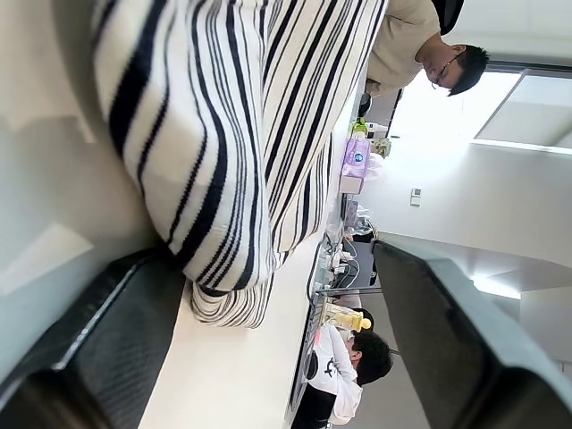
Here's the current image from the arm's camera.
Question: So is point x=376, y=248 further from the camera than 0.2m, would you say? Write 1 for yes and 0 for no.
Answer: 0

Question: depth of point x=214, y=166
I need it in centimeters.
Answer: about 6.1cm

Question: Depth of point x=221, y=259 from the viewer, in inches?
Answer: about 2.8in

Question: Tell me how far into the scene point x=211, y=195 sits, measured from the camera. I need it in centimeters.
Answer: about 6.2cm

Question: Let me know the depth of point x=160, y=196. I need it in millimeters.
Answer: about 64mm

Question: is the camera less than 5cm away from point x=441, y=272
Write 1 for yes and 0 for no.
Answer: 0

